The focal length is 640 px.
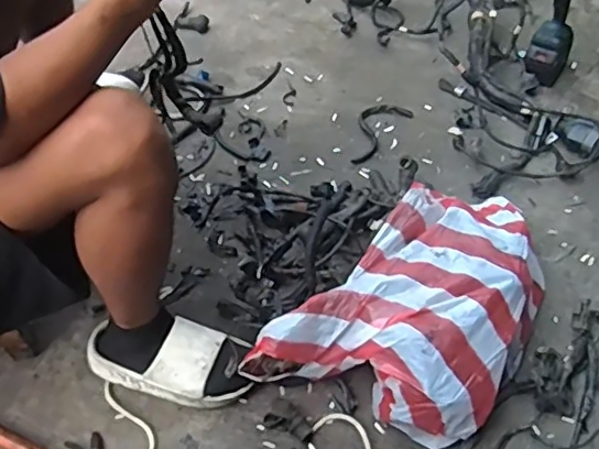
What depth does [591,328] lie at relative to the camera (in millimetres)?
1028

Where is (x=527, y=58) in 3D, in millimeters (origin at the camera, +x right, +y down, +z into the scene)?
(501, -363, 1394)

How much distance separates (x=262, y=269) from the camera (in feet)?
3.618

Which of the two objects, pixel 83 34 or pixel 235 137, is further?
pixel 235 137

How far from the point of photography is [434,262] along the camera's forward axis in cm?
93.5

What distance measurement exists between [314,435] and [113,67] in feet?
2.920

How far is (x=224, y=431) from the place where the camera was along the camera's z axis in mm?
965

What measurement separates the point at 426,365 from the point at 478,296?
13.4 centimetres

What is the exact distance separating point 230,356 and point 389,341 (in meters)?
0.251

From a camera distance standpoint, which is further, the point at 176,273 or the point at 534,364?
the point at 176,273

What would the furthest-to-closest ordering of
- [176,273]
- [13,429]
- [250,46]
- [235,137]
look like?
1. [250,46]
2. [235,137]
3. [176,273]
4. [13,429]

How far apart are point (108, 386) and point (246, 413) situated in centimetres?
22.0

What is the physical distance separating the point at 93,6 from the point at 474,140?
33.54 inches

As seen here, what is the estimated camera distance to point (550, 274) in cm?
112.3

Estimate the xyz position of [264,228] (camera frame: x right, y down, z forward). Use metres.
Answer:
(-0.063, 0.007, 1.183)

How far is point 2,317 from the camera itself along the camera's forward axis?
0.838 meters

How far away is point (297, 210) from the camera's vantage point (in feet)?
3.838

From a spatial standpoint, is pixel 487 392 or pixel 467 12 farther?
pixel 467 12

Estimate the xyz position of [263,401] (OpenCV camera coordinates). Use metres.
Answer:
(-0.054, 0.269, 0.986)

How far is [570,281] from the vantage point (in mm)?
1101

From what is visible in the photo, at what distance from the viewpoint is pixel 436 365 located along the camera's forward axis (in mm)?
836

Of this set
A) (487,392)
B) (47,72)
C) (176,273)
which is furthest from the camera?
(176,273)

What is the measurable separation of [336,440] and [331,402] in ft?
0.191
